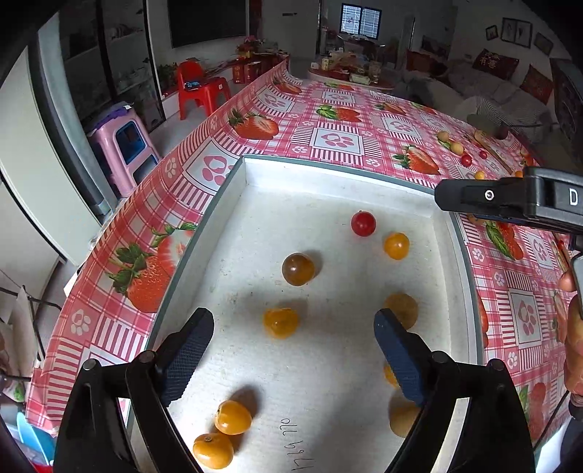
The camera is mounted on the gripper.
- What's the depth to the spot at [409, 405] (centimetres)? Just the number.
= 10.8
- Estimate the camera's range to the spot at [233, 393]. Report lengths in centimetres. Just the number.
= 11.5
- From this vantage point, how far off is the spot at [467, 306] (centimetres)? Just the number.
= 12.7
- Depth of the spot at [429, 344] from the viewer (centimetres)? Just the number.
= 13.5
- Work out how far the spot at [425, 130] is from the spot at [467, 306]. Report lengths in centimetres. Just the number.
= 40.8
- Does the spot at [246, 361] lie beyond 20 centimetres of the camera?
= no
